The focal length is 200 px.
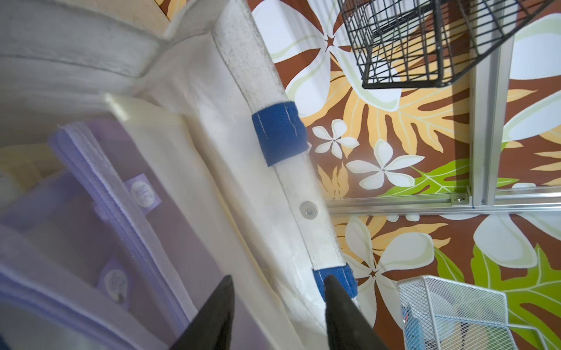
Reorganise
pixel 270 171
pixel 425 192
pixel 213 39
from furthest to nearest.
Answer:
pixel 425 192 → pixel 270 171 → pixel 213 39

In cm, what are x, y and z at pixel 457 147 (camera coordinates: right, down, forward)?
(31.0, -4.4, 34.2)

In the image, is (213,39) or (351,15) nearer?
(213,39)

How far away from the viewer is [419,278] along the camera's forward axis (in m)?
0.259

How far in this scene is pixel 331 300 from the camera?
8.3cm

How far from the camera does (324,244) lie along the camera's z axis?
0.173 m

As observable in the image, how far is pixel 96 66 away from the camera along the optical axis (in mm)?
75

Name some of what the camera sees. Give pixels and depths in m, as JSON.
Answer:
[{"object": "blue handle", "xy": [277, 132], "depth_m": 0.142}, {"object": "pencil pouch", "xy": [121, 197], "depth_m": 0.091}]

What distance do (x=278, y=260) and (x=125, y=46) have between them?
190 millimetres

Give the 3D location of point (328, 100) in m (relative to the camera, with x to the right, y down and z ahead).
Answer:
(0.090, -0.126, 0.356)

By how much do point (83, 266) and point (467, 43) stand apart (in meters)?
0.392

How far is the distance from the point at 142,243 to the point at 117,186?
0.027 meters

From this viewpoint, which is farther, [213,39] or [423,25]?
[423,25]

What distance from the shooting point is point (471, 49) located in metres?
0.233

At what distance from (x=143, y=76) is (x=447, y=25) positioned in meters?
0.324

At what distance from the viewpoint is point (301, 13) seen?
0.907ft

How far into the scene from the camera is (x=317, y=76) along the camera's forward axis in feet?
1.088

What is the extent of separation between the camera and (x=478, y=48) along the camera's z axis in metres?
0.224
